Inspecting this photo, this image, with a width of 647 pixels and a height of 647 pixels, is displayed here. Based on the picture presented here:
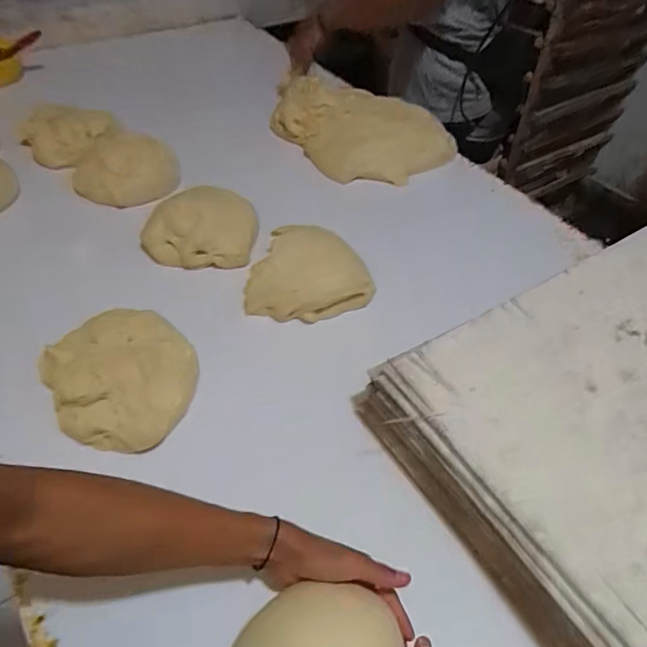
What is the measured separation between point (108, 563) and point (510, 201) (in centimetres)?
91.7

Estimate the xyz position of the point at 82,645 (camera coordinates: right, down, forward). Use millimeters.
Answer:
(-226, 302, 466)

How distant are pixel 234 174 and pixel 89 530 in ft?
5.119

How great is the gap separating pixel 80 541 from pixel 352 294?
0.481 metres

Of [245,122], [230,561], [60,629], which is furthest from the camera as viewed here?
[245,122]

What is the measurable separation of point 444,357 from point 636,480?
0.224 meters

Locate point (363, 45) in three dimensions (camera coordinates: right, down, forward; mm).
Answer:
(108, -735, 1355)

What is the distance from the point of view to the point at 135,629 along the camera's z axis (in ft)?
1.568

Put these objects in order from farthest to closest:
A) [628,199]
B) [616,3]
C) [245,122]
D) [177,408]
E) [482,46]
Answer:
[628,199] > [616,3] > [245,122] > [482,46] > [177,408]

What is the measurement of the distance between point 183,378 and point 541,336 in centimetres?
44.4

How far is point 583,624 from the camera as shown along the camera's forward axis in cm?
40.9

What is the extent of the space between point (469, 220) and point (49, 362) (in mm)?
824

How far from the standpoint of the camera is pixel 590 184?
2332mm

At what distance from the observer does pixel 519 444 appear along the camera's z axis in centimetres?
50.0

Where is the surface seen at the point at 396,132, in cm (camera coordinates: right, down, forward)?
(15.6, -40.3, 107.3)

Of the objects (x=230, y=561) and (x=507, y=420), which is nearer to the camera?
(x=230, y=561)

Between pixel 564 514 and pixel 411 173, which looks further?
pixel 411 173

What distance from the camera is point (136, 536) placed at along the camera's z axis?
15.20 inches

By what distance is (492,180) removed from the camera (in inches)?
39.89

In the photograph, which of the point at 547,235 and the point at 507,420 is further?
the point at 547,235

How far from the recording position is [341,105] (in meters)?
1.094

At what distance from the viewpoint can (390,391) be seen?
564 millimetres

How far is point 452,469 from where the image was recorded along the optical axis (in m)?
0.500
